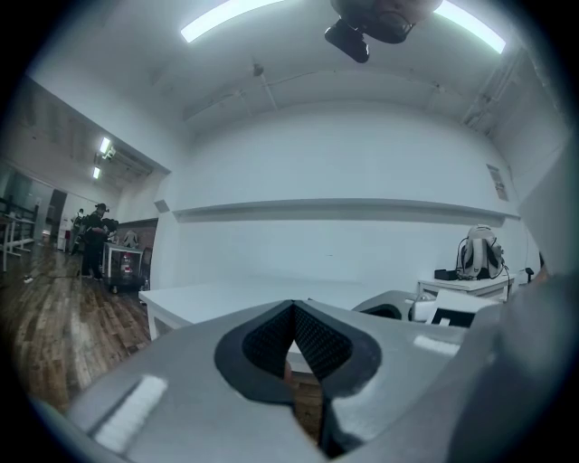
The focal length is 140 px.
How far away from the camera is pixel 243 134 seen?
1.559 m

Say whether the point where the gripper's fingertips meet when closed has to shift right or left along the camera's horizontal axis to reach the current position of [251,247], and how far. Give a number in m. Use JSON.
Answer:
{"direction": "left", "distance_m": 0.409}

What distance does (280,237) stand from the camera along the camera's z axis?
1.315 m

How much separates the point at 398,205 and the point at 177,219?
9.291ft

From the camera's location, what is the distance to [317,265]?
3.885ft

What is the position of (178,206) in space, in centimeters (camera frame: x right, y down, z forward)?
(-161.6, -37.0, 162.7)

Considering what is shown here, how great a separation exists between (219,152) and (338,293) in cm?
212.0

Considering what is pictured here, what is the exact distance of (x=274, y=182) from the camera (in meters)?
1.284

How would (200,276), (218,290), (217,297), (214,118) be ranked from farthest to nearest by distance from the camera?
1. (214,118)
2. (200,276)
3. (218,290)
4. (217,297)

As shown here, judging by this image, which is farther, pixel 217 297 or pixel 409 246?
pixel 409 246

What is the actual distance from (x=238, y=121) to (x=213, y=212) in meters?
1.457

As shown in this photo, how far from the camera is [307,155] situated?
1256mm

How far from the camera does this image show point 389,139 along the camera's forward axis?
1076 millimetres

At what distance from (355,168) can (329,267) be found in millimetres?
924

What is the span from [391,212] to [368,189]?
0.326m

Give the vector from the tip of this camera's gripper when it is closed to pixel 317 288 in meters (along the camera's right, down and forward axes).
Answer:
(0.149, 0.282, 0.668)

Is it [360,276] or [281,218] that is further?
[281,218]

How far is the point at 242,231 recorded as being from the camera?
4.691ft

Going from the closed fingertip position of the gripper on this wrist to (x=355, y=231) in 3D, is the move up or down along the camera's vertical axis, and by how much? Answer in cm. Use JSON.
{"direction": "up", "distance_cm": 5.6}

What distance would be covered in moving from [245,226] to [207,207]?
1.860ft

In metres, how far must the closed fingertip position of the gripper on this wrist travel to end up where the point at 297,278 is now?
1.154

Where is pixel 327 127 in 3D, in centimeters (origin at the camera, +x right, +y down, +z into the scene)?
(41.0, -117.2, 127.0)

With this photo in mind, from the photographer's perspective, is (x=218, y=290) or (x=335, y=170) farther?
(x=335, y=170)

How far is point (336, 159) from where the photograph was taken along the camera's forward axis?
3.859 feet

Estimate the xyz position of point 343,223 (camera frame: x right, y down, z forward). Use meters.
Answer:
(0.476, -0.077, 1.195)

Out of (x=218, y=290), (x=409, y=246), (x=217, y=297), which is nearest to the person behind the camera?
(x=217, y=297)

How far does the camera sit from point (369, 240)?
1.111 m
